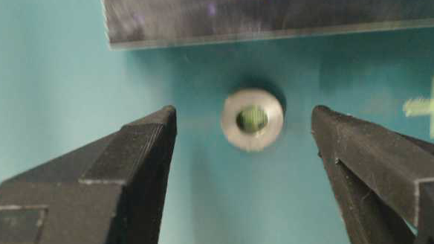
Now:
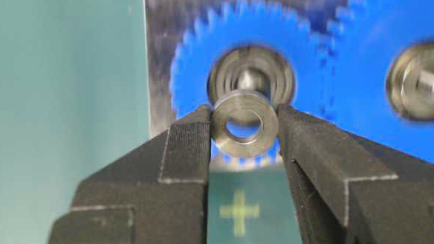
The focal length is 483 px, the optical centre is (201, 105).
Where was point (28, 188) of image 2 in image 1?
out of view
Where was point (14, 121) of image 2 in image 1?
out of view
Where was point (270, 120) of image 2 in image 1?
moved
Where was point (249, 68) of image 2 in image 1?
out of view
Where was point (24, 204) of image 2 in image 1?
out of view
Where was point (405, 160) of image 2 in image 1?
on the gripper
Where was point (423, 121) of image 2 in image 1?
out of view
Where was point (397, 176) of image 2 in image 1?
on the gripper
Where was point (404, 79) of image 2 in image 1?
out of view
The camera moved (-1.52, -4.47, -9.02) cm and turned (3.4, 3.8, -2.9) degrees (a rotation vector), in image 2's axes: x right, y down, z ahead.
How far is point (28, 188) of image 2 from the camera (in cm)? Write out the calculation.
Match in image 1: out of view, so can't triangulate
Depth: about 26.7 cm
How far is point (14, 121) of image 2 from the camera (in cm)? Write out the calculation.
Match in image 1: out of view, so can't triangulate
Depth: about 25.8 cm
